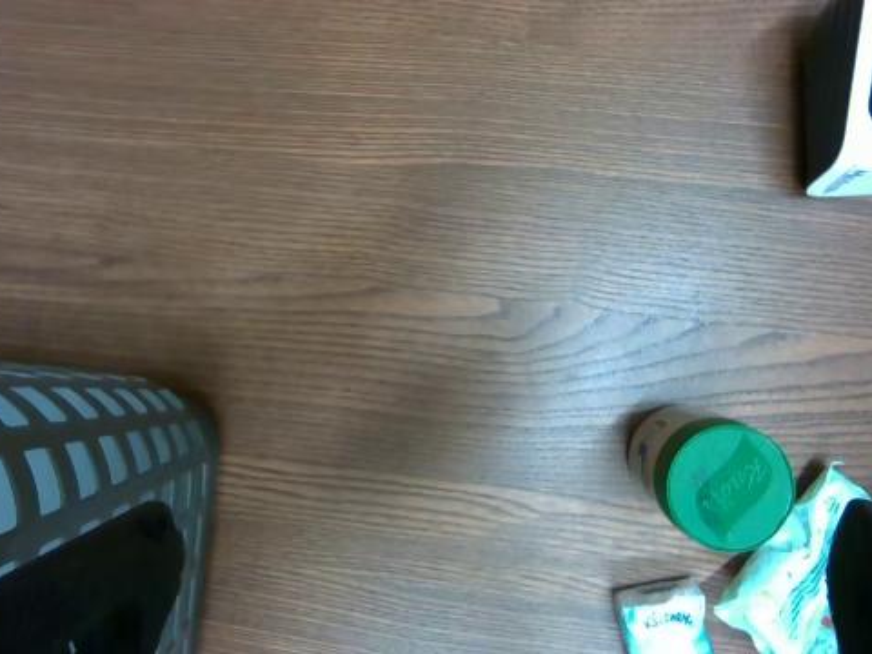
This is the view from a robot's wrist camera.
Q: Would a gripper entering from the right border of the photo reach the packet @ <658, 605> sooner than one entering from the left border?
A: yes
Q: Measuring distance in pixels from the image's bottom edge, which of the packet @ <658, 605> or the jar lid is closer?
A: the packet
